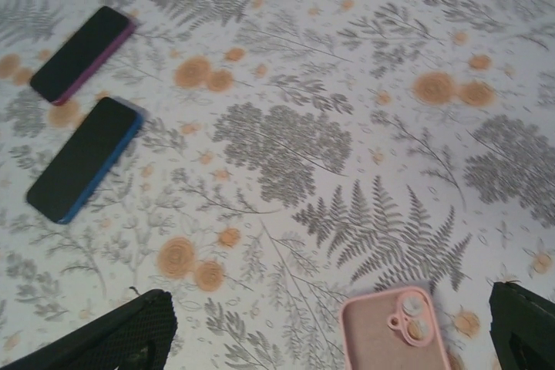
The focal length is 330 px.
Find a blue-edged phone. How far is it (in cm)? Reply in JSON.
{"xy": [65, 184], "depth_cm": 35.9}
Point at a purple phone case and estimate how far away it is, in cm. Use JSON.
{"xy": [120, 38], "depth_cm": 42.9}
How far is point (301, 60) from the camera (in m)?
0.373
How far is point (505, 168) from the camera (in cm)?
29.5
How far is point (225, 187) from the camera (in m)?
0.334
